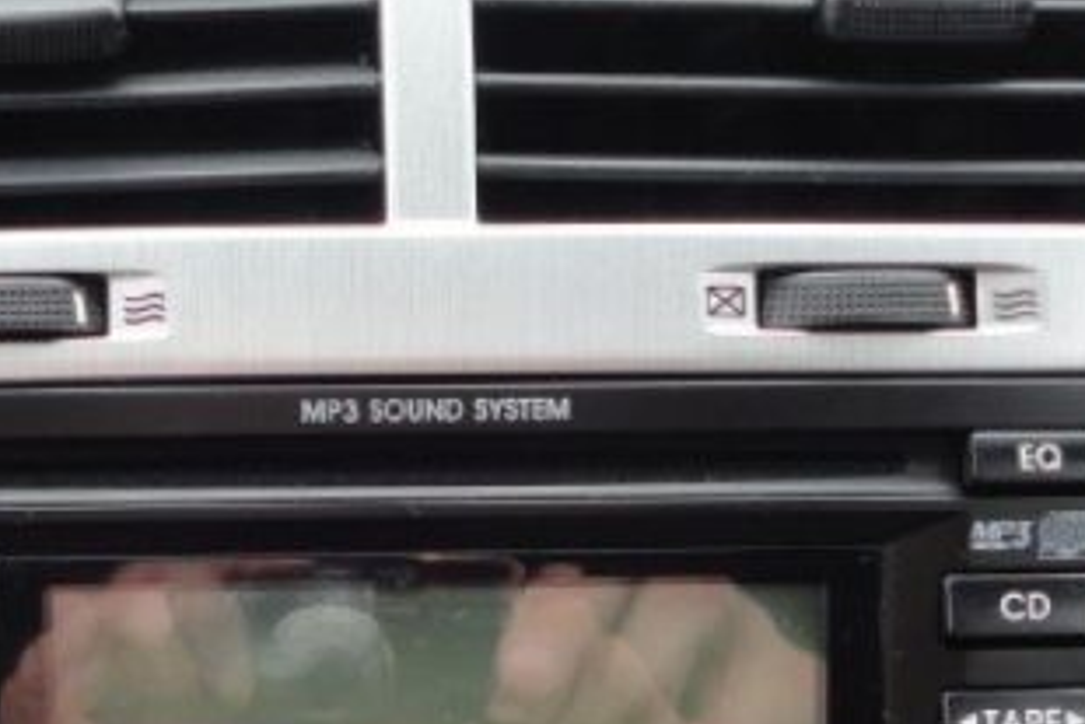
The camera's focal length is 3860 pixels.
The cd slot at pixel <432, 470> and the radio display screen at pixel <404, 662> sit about 25mm from each other.
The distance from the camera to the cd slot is 487mm.
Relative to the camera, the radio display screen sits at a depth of 488mm.
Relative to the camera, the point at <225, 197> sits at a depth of 484mm.
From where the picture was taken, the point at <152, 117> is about 486mm away.
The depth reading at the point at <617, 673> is 490mm.
